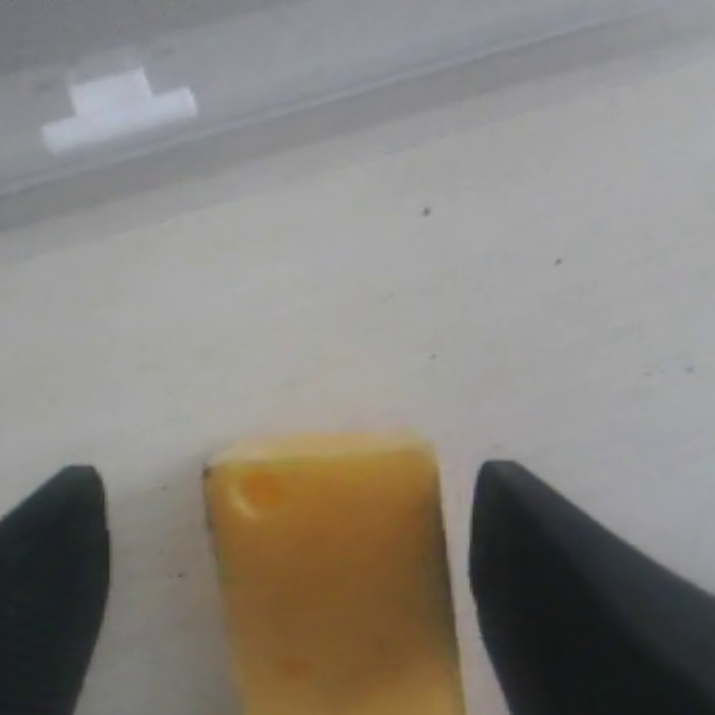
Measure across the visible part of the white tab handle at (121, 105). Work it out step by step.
Physical span ≈ 2.9 cm
Opposite edges: (44, 127), (186, 87)
Apparent span = √((186 - 44)² + (127 - 87)²) = 148 px
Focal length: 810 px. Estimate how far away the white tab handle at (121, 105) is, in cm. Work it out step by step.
Depth = focal length · physical span / apparent span = 810 · 2.9 / 148 = 15.9 cm
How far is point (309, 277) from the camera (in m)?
0.182
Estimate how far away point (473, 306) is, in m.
0.176
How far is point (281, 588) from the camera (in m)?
0.112
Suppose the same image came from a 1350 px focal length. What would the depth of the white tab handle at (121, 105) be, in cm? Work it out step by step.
Depth = focal length · physical span / apparent span = 1350 · 2.9 / 148 = 26.5 cm
